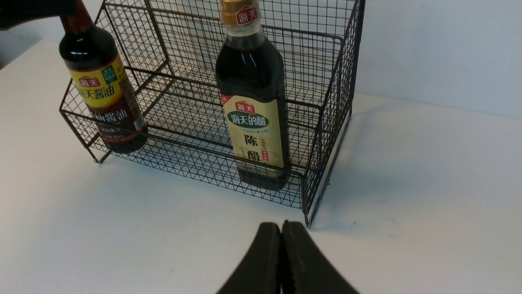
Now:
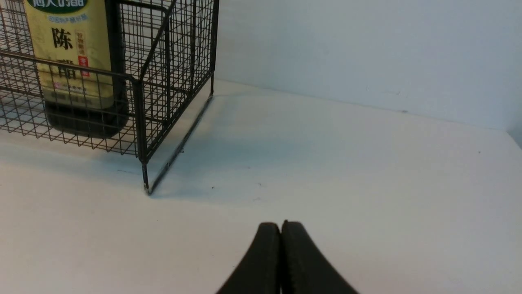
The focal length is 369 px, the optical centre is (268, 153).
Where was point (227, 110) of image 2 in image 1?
[364, 132]
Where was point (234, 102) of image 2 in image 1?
[370, 122]
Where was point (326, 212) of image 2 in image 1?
[450, 253]
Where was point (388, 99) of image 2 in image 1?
out of view
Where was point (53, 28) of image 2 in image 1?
[245, 135]
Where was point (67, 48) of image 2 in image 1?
[254, 145]
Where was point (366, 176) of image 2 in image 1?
[494, 212]
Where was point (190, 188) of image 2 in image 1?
[337, 223]
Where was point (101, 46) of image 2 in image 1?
[276, 143]
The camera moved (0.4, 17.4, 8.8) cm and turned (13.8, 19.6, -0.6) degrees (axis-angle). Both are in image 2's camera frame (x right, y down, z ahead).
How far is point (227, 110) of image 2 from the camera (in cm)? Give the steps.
Same point in image 1: (364, 132)
Lens distortion: small
With the camera's turn undone = (364, 132) rotated by (-13.8, -19.6, 0.6) degrees = (235, 222)
Disparity in y = 222 − 110 = 112 px
Pixels from centre = 222 − 153 = 69 px
Depth = (focal length × move down − pixels from centre × move ahead) / disparity = (369 × 17.4 − 69 × 8.8) / 112 = (6420.6 − 607.2) / 112 = 5813.4 / 112 = 51.9 cm
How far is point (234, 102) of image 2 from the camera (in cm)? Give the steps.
Same point in image 1: (370, 122)
Lens distortion: small
With the camera's turn undone = (370, 122) rotated by (-13.8, -19.6, 0.6) degrees = (241, 212)
Disparity in y = 212 − 102 = 110 px
Pixels from centre = 212 − 153 = 59 px
Depth = (focal length × move down − pixels from centre × move ahead) / disparity = (369 × 17.4 − 59 × 8.8) / 110 = (6420.6 − 519.2) / 110 = 5901.4 / 110 = 53.6 cm
